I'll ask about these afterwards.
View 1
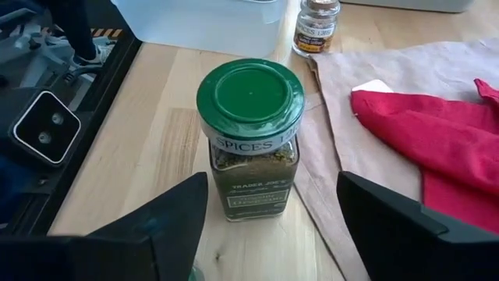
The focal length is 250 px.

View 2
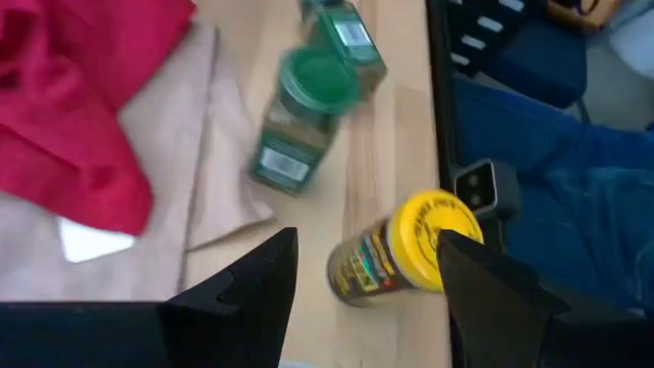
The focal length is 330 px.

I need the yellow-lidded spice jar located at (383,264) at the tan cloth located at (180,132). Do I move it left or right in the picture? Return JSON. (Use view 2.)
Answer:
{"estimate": "left"}
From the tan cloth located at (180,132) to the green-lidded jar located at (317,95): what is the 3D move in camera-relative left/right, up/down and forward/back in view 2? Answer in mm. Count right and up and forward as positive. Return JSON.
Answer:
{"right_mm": 105, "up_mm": 5, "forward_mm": -78}
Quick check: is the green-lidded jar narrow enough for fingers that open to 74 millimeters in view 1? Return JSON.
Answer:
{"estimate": true}
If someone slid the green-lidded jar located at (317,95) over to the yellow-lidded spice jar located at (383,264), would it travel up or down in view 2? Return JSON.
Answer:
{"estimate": "down"}
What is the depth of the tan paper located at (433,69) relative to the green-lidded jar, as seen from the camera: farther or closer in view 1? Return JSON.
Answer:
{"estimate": "farther"}
